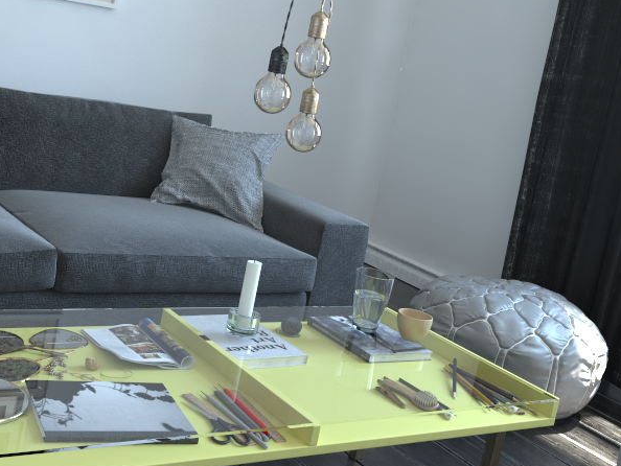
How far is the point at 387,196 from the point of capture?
4.85 meters

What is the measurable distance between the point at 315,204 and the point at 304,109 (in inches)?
64.4

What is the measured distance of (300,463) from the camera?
8.23 feet

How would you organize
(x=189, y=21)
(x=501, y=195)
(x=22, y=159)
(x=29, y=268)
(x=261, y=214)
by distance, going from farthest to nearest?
(x=501, y=195) > (x=189, y=21) > (x=261, y=214) > (x=22, y=159) > (x=29, y=268)

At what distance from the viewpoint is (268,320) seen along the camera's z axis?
39.8ft

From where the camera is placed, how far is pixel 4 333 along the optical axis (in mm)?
11087

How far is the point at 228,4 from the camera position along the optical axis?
160 inches

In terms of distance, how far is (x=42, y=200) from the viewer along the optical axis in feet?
10.3

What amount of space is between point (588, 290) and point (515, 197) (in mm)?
596

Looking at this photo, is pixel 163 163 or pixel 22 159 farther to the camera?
pixel 163 163

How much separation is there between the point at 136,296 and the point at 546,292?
1.46 meters

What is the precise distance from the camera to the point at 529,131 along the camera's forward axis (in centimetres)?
415

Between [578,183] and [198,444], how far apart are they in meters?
2.53

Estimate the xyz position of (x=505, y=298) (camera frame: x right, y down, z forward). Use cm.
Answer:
(65, 21, 320)

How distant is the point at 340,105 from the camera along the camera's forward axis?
15.1ft

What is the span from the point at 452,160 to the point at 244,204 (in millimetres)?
1419

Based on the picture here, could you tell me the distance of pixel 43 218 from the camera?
2.91 metres

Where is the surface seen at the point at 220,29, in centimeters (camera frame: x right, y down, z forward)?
(-41, -92, 407)

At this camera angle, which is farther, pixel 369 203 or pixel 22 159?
pixel 369 203

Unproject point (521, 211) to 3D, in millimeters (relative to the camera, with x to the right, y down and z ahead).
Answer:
(889, -97, 4011)

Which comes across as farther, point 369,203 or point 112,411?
point 112,411

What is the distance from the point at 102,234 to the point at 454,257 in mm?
2128

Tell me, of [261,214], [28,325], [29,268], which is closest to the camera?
[29,268]
